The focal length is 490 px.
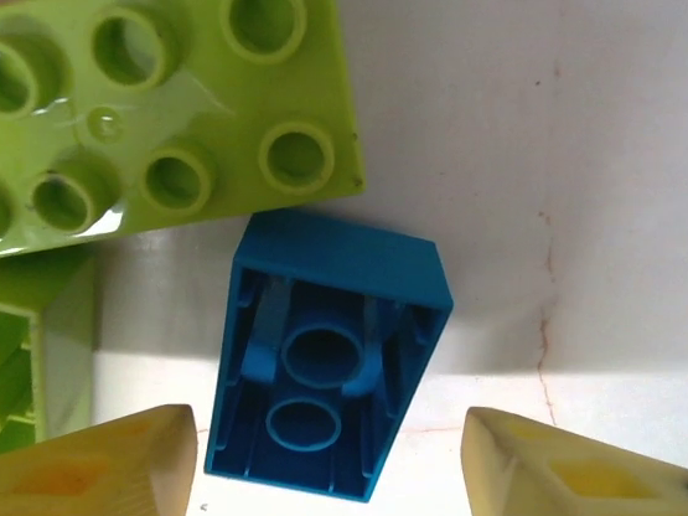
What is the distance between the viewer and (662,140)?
8.1 cm

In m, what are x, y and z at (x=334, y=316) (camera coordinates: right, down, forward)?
(-0.002, 0.009, 0.074)

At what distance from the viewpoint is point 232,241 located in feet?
0.297

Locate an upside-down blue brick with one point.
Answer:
(326, 355)

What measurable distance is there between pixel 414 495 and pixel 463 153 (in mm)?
92

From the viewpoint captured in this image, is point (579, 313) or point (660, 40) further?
point (579, 313)

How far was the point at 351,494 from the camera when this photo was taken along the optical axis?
0.091m

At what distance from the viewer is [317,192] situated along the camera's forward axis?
64 millimetres

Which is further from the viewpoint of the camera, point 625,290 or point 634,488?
point 625,290

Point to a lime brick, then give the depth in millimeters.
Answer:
(129, 94), 58 millimeters

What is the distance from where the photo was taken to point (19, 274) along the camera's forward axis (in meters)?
0.076

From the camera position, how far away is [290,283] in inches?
3.31

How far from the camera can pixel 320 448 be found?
3.37 inches

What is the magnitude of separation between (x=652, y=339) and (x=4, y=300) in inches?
4.68

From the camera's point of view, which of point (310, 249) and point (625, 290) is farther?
point (625, 290)

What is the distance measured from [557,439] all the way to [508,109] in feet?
0.173

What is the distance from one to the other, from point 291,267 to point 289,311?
0.013 metres

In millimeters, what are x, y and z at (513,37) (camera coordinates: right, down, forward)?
(25, -33, 73)

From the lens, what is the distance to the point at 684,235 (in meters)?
0.090
